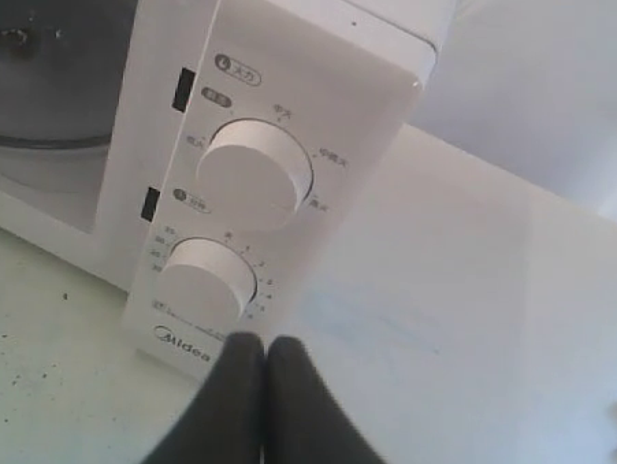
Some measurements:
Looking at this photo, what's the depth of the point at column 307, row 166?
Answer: 0.263m.
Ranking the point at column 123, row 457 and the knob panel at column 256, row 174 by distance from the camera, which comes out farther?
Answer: The point at column 123, row 457.
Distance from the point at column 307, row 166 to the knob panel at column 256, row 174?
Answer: 0.020m.
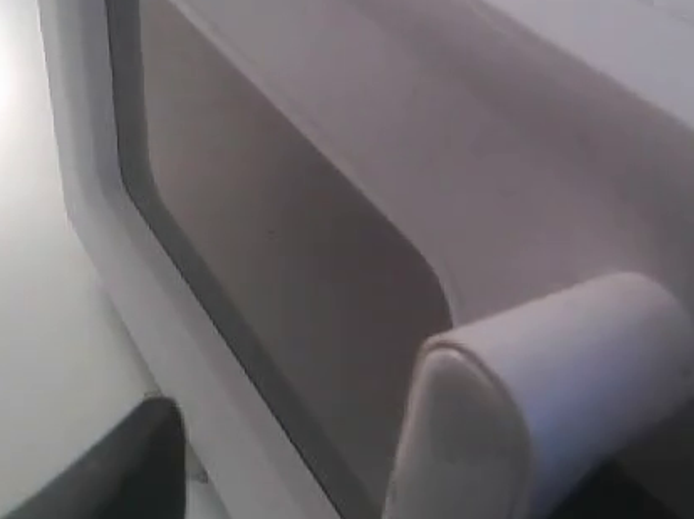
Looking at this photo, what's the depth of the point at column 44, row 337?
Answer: 0.382m.
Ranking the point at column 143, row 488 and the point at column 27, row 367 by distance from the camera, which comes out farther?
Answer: The point at column 27, row 367.
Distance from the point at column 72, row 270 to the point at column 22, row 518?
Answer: 0.350m.
